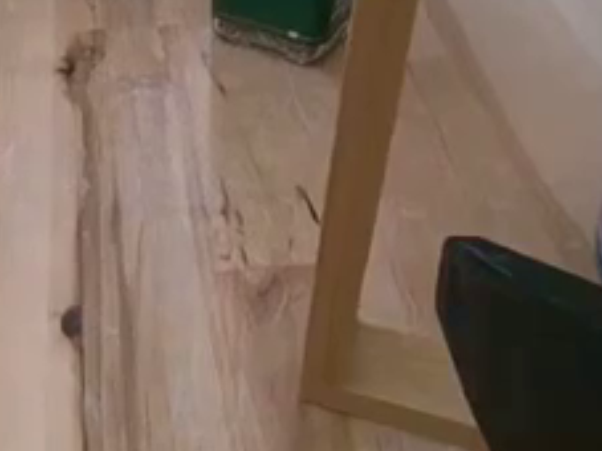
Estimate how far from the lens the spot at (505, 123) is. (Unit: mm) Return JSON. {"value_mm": 277}
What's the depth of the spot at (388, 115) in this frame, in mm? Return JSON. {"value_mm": 139}
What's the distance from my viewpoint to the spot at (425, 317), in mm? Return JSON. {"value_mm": 224}
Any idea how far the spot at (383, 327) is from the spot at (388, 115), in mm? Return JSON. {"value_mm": 91}
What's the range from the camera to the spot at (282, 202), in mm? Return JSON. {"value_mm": 246}
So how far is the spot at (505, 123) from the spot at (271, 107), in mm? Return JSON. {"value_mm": 69}
